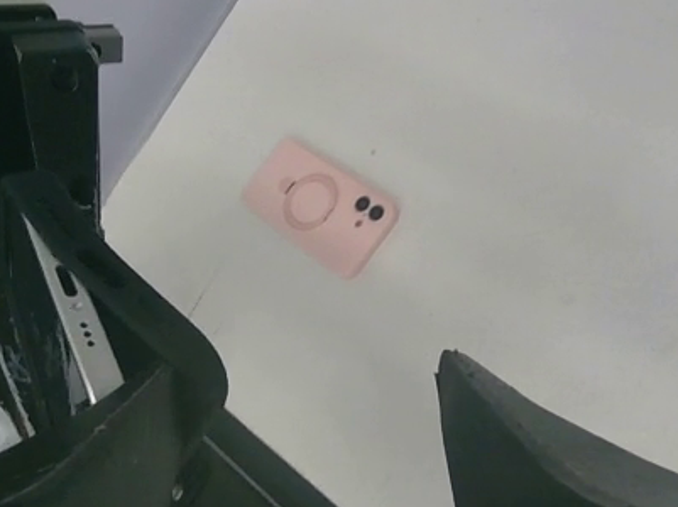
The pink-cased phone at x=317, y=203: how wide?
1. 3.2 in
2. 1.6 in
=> 1. 3.2 in
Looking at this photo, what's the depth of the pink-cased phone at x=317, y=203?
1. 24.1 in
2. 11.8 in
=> 1. 24.1 in
